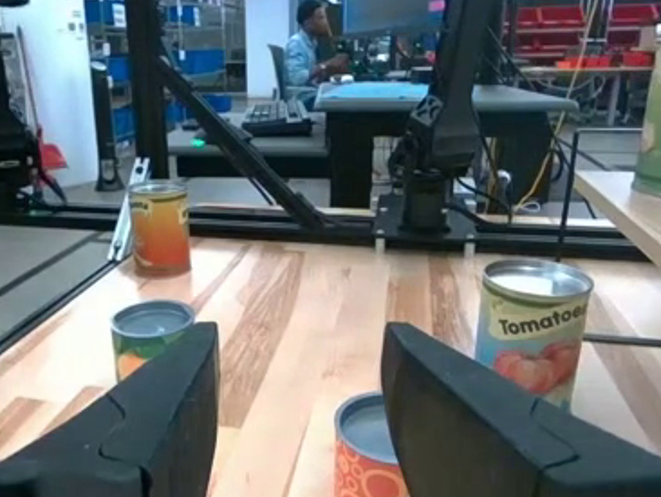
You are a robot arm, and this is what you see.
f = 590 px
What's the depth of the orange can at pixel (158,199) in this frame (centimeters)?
approximately 64.7 cm
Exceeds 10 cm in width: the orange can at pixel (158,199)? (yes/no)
no
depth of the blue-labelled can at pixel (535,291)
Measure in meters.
approximately 0.368 m
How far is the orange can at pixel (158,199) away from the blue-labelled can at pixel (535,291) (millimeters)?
approximately 404 mm
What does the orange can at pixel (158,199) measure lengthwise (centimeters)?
approximately 10.6 cm
